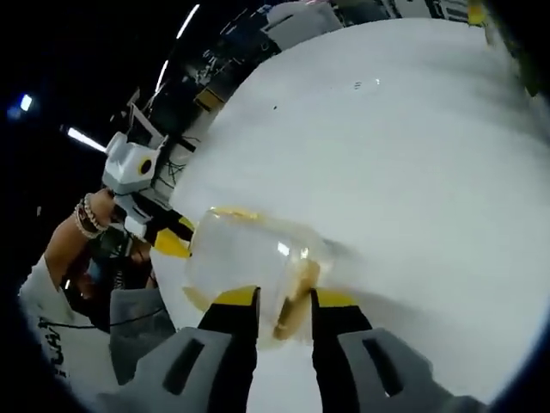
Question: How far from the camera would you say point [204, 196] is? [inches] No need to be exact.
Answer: ~17 in

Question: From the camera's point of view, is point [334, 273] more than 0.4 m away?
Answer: nope

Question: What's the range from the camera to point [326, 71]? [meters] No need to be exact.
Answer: ~0.35 m

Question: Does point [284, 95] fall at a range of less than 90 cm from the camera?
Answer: yep

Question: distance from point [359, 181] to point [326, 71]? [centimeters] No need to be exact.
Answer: ~35 cm

